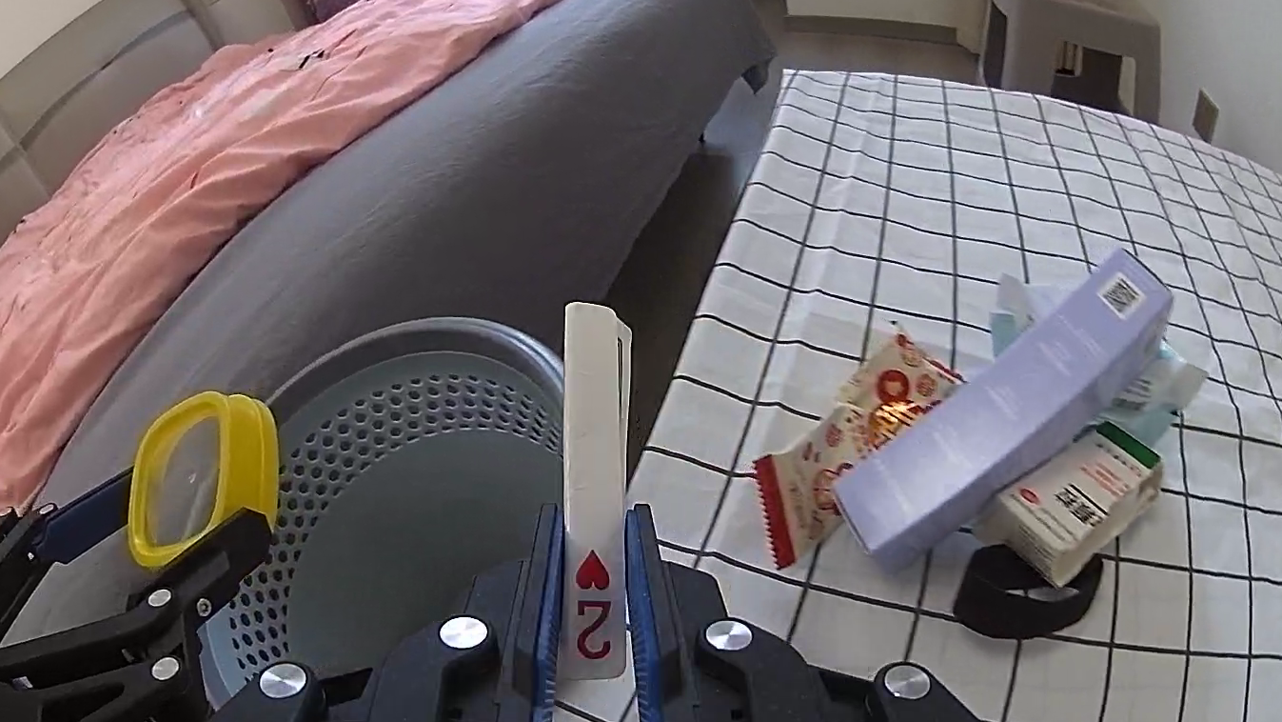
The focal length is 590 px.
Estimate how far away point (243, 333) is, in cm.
38.7
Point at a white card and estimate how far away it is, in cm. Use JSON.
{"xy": [595, 462], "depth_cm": 12.5}
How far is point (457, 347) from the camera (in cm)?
33.4
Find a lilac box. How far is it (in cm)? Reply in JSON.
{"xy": [1004, 414], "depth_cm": 15.9}
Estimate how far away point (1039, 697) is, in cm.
14.6
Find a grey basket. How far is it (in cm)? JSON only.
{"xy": [404, 424], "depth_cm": 38.8}
